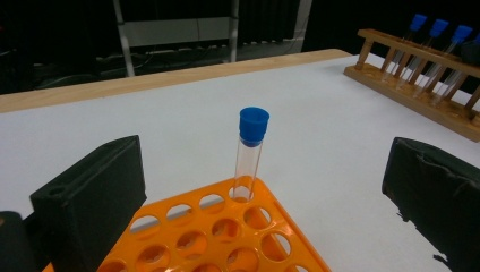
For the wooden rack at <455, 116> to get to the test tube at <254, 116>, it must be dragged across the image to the left.
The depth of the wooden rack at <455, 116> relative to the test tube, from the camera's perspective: farther.
